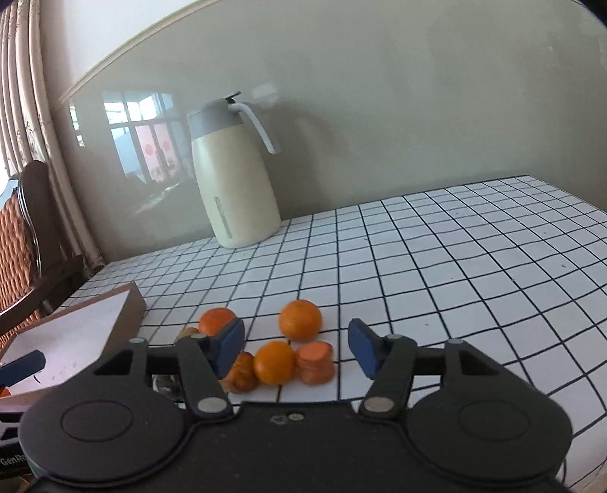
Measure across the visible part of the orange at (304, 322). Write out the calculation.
True size ≈ 3.8 cm
Endpoints: (282, 308), (318, 332)
Size in pixels = sqrt((318 - 282)^2 + (332 - 308)^2) = 43 px
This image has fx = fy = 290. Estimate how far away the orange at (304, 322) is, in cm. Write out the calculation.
Distance from the camera = focal length * true size / size in pixels = 290 * 3.8 / 43 = 25.6 cm
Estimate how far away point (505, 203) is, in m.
0.386
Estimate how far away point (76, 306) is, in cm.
36.6
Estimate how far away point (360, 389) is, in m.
0.189
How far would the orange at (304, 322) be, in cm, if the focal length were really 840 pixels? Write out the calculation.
Distance from the camera = focal length * true size / size in pixels = 840 * 3.8 / 43 = 74.2 cm
